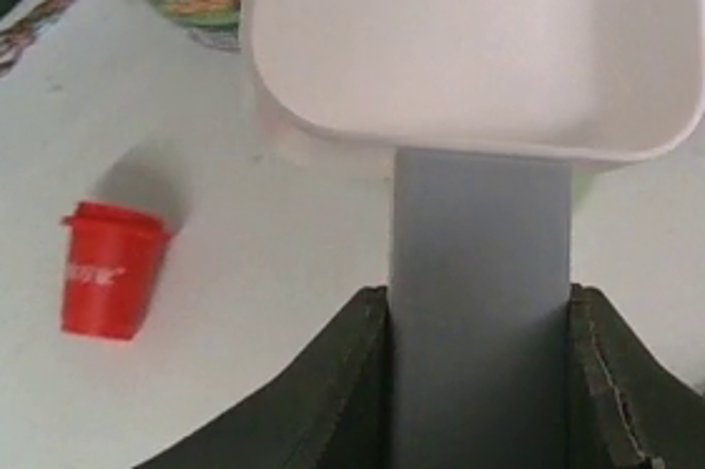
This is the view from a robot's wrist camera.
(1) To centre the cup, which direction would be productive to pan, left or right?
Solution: left
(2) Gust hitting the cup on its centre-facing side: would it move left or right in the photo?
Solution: left
